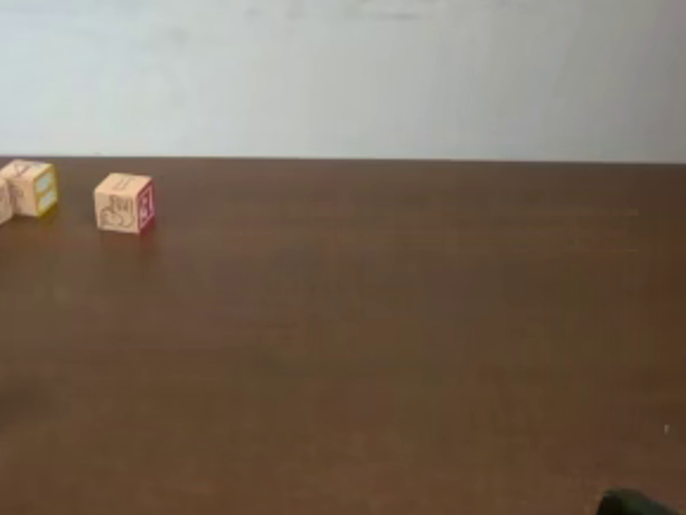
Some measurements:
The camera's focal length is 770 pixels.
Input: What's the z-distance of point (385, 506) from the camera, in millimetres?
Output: 324 millimetres.
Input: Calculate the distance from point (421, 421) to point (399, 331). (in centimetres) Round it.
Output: 7 centimetres.
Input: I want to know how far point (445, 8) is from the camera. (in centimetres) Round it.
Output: 59 centimetres.
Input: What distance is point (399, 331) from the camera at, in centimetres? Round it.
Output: 43 centimetres.
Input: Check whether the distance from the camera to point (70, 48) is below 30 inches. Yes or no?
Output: Yes.
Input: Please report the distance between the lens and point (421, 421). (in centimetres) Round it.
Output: 37 centimetres.
